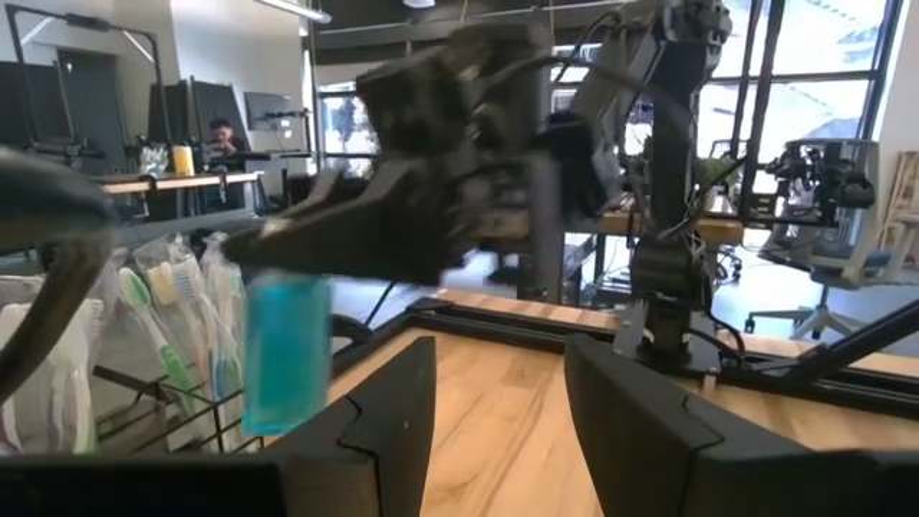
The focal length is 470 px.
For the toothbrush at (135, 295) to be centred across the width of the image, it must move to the right.
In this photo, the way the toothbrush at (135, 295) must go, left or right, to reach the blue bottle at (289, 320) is right.
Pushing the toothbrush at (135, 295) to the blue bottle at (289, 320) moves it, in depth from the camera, closer
